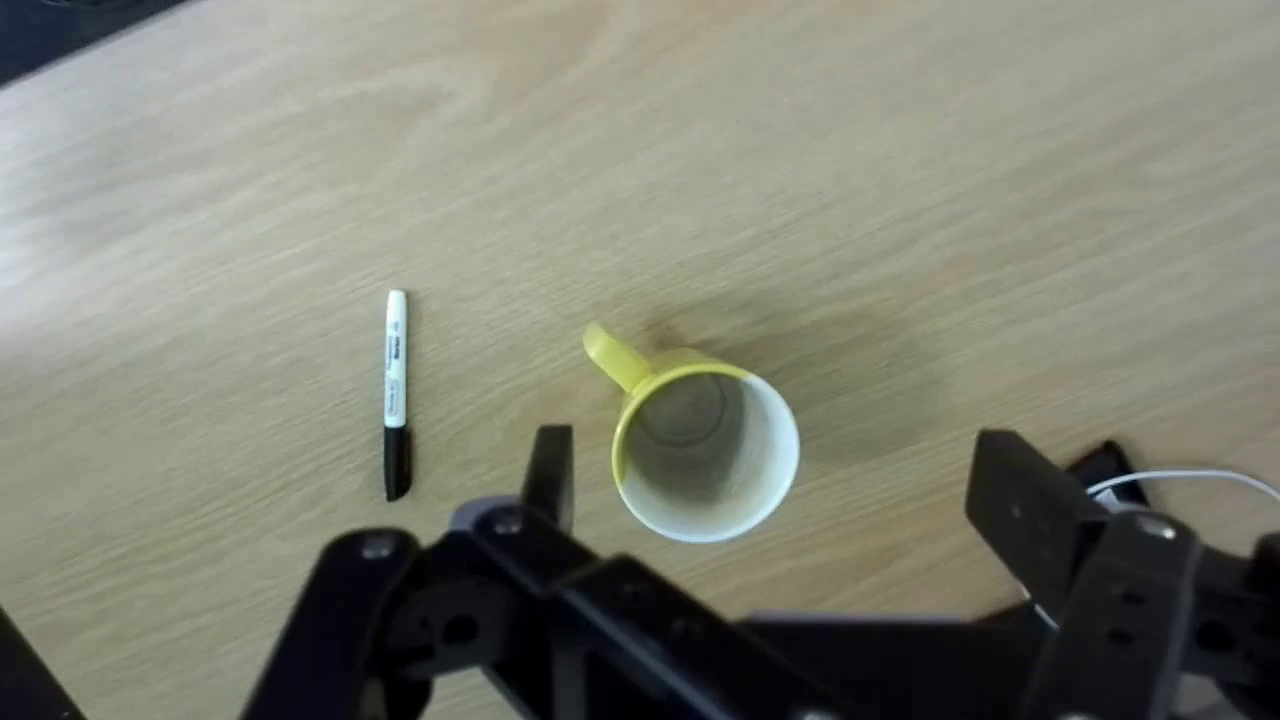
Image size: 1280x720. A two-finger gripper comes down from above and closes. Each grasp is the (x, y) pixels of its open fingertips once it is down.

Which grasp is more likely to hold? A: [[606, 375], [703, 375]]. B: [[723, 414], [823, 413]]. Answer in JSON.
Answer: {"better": "B", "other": "slips"}

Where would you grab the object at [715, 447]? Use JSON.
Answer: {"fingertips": [[647, 329], [670, 415]]}

